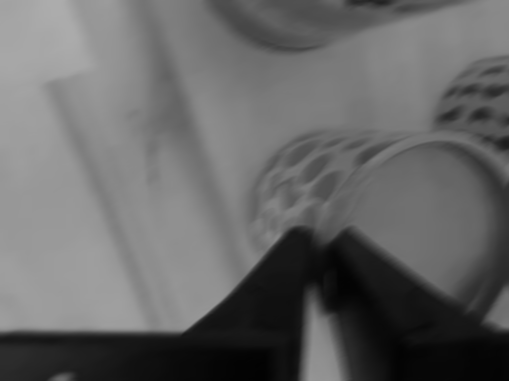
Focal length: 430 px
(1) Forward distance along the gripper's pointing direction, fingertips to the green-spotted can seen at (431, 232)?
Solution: Roughly 10mm
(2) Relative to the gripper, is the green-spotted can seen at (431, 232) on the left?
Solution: No
